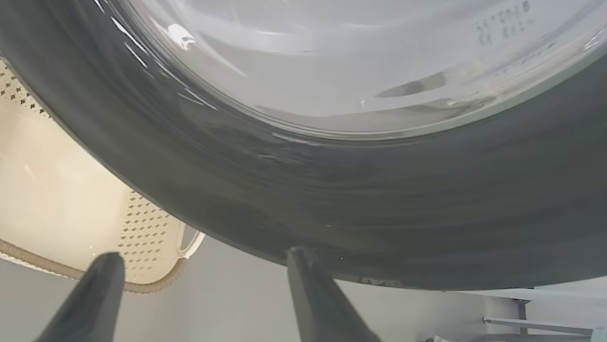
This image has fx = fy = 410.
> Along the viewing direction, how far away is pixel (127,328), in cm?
47.8 cm
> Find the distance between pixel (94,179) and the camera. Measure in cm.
52.0 cm
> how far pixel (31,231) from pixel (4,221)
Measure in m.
0.032 m
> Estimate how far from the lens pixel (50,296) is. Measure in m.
0.413 m
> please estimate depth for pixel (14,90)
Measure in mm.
397 mm
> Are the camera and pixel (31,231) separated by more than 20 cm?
Yep
